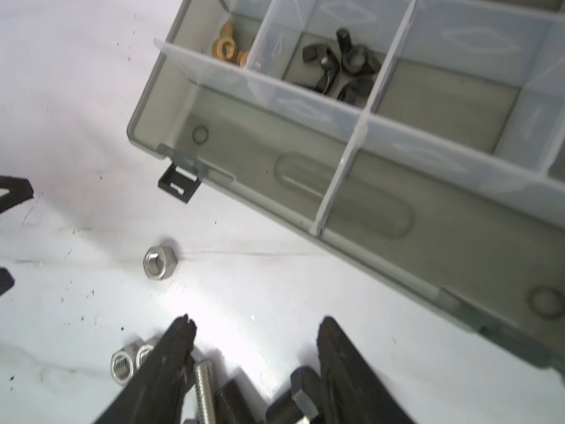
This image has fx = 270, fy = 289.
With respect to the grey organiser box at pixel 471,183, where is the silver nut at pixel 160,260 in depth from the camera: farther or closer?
farther
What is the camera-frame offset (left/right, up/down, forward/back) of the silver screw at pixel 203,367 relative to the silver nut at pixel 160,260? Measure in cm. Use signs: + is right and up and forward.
[+4.0, -6.2, -3.1]
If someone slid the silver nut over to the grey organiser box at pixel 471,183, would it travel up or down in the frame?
up
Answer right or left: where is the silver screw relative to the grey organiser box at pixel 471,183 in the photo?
left
